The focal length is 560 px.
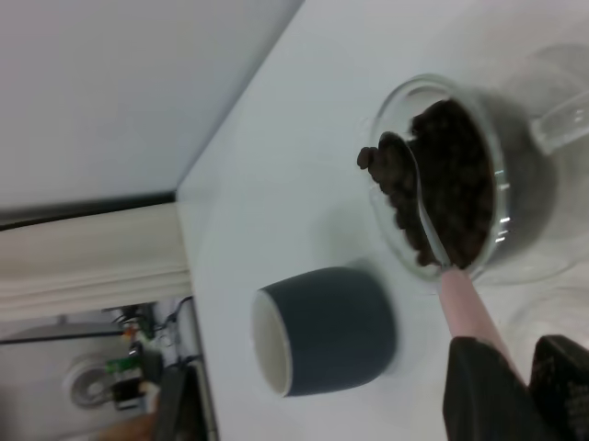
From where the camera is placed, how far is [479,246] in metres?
0.225

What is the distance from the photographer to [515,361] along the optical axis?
0.310 meters

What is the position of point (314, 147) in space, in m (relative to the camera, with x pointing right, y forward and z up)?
(0.022, 0.491, 0.069)

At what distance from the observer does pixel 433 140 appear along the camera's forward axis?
241mm

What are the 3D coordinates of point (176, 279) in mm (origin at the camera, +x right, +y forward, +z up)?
(-204, 1007, -97)

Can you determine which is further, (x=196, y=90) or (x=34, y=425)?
(x=34, y=425)

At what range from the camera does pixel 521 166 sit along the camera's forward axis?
0.753ft

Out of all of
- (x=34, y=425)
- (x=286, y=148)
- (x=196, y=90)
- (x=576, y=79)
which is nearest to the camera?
(x=576, y=79)

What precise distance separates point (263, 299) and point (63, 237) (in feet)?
2.072

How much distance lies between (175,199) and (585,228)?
0.841 metres

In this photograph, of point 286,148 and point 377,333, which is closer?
point 377,333

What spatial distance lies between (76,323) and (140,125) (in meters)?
1.493

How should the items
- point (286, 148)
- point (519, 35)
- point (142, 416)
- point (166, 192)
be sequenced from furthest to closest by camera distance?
point (142, 416) > point (166, 192) > point (286, 148) > point (519, 35)

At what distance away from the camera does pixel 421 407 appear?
400 millimetres

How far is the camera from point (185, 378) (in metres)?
1.400

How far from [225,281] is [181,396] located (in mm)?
703

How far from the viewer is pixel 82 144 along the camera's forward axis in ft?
2.355

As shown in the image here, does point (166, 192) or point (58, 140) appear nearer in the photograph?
point (58, 140)

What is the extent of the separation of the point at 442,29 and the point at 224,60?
0.290 m

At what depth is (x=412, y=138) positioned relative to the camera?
0.834ft

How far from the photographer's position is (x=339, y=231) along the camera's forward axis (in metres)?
0.471

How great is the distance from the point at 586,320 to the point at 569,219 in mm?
49

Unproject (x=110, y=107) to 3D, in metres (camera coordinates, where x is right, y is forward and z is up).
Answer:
(-0.199, 0.627, 0.132)
